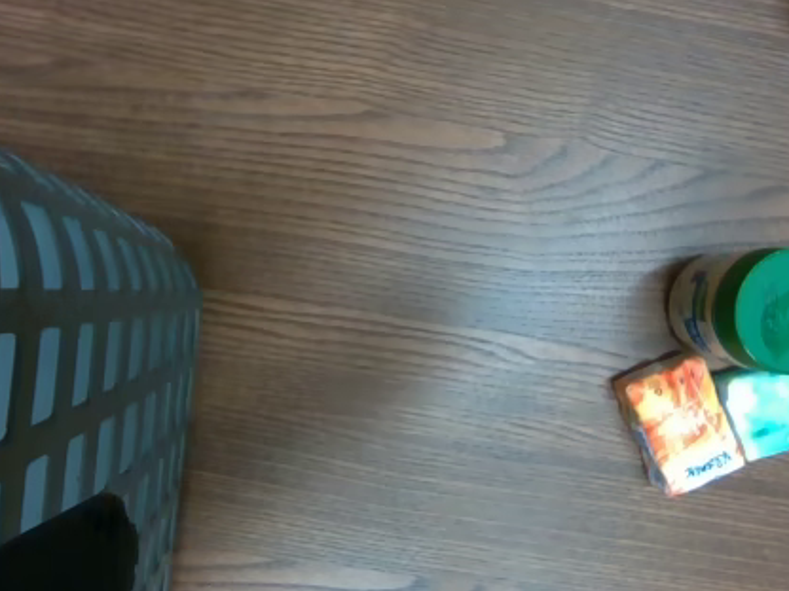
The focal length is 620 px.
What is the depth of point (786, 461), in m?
0.402
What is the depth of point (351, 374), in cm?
38.3
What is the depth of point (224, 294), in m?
0.375
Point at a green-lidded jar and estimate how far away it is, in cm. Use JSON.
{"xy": [763, 304], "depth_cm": 30.8}
